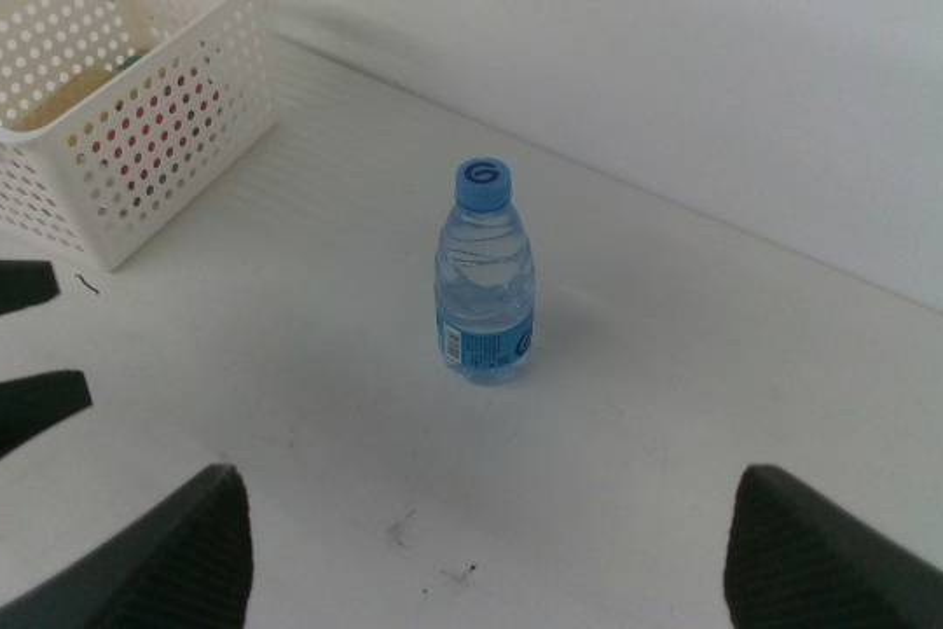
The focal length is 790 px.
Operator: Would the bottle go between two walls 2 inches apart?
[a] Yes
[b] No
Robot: b
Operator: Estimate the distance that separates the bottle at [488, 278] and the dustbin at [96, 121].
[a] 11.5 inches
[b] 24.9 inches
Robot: a
